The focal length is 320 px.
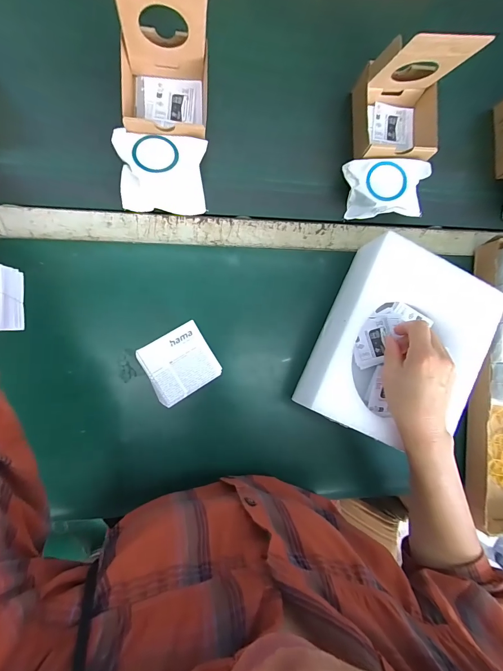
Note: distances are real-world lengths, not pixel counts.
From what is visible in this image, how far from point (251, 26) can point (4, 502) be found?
663 millimetres

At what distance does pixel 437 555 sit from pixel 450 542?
2.4 cm

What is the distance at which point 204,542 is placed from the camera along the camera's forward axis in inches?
10.06

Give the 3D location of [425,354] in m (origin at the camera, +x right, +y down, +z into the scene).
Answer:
(0.184, 0.021, 0.348)

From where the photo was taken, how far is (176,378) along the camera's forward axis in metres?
0.380

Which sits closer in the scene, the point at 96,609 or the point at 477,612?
the point at 96,609

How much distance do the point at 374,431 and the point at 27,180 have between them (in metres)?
0.538

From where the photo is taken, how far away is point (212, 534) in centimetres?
26.3

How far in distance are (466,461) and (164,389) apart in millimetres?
439

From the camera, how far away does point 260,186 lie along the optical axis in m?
0.547

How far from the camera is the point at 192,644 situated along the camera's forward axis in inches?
7.26

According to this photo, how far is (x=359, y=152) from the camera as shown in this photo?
46.2 cm

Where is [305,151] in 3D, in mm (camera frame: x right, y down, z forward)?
(83, -281, 516)

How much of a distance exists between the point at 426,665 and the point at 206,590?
15.2 cm

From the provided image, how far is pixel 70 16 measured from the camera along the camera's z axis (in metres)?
0.441

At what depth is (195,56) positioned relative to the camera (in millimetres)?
399

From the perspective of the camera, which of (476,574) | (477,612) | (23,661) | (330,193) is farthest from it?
(330,193)

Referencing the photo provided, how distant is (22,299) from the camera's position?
39.3 centimetres

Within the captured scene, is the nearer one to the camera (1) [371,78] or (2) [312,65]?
(1) [371,78]

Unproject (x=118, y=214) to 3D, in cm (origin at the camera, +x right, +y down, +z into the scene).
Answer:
(-17.2, -15.5, 42.2)

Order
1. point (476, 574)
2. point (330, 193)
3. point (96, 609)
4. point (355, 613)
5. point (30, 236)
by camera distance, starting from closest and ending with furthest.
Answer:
point (96, 609) < point (355, 613) < point (476, 574) < point (30, 236) < point (330, 193)

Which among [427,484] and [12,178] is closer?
[427,484]

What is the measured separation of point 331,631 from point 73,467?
357 millimetres
